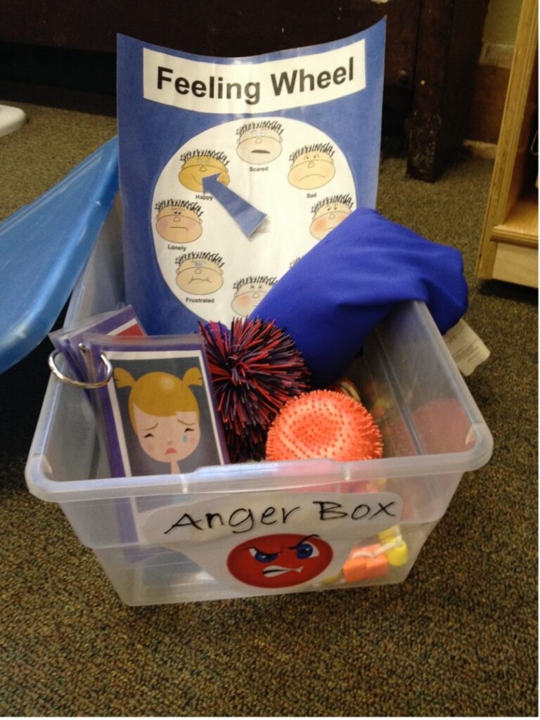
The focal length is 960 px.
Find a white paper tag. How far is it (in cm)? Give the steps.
Pixel: (466, 348)
Edges: (455, 325), (475, 368)
Apparent span = √((475 − 455)² + (368 − 325)²) = 47 px
Actual span ≈ 3.9 cm
Depth = focal length × actual span ÷ apparent span = 960 × 3.9 ÷ 47 = 79.7 cm
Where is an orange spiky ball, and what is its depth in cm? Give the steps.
Pixel: (324, 429)
Edges: (269, 429), (379, 430)
Apparent span = √((379 − 269)² + (430 − 429)²) = 110 px
Actual span ≈ 7.0 cm
Depth = focal length × actual span ÷ apparent span = 960 × 7.0 ÷ 110 = 61.1 cm
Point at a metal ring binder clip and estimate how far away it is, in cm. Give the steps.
Pixel: (78, 382)
Edges: (49, 368), (112, 377)
Apparent span = √((112 − 49)² + (377 − 368)²) = 64 px
Actual span ≈ 3.9 cm
Depth = focal length × actual span ÷ apparent span = 960 × 3.9 ÷ 64 = 58.5 cm
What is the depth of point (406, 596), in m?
0.65
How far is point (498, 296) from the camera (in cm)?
93.5
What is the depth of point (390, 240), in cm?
69.6
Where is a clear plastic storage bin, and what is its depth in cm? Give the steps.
Pixel: (267, 498)
Edges: (33, 493), (490, 454)
Apparent span = √((490 − 33)² + (493 − 454)²) = 459 px
Actual span ≈ 28.3 cm
Depth = focal length × actual span ÷ apparent span = 960 × 28.3 ÷ 459 = 59.2 cm
